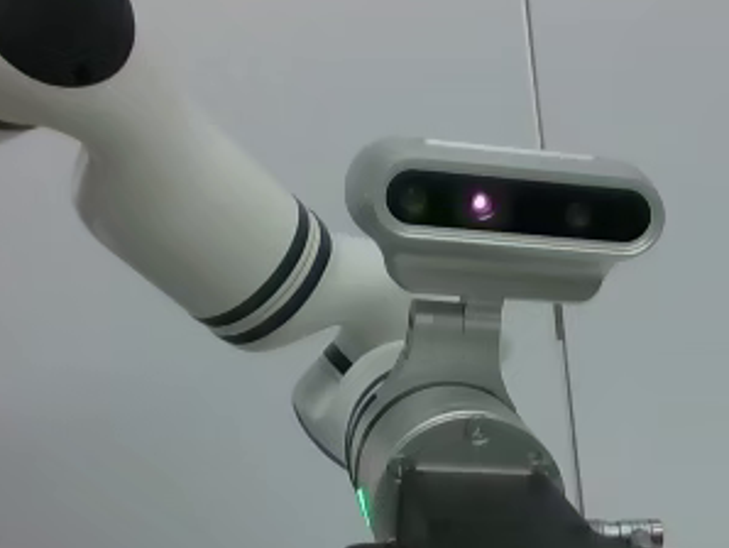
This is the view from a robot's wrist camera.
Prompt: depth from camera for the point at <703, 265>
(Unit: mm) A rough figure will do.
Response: 841

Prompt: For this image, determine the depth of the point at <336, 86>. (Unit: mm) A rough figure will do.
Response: 841

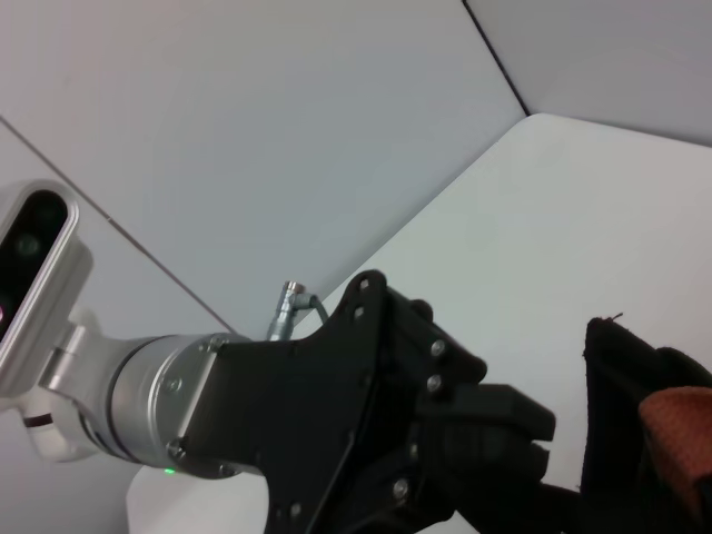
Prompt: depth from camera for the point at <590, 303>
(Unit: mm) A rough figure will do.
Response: 499

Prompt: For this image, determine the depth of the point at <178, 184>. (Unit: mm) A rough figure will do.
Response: 653

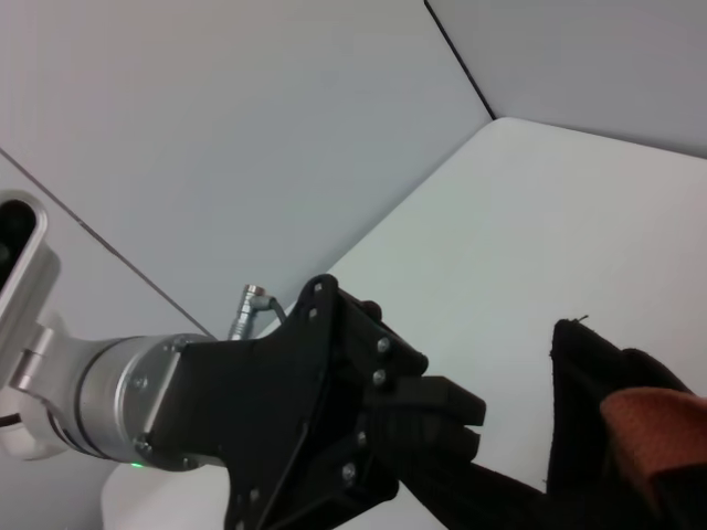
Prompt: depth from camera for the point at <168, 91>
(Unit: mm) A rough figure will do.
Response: 632

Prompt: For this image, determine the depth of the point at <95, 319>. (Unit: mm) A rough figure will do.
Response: 684

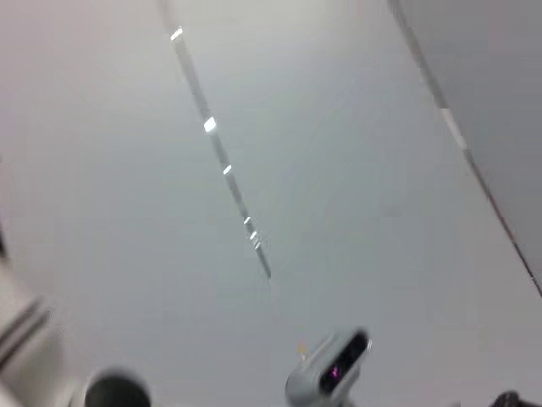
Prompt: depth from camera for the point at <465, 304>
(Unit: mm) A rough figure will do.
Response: 854

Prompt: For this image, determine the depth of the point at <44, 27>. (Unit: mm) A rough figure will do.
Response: 964

